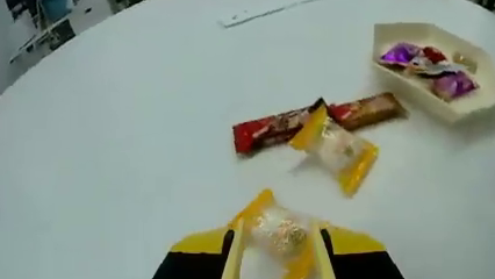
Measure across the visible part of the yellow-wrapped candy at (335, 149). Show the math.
Physical size ~ 6.8 cm
Opposite edges: (303, 125), (367, 174)
Size in the image = sqrt((367 - 303)**2 + (174 - 125)**2) = 81 px
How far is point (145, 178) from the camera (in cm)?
21.5
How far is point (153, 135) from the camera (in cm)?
25.5
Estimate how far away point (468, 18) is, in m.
0.434
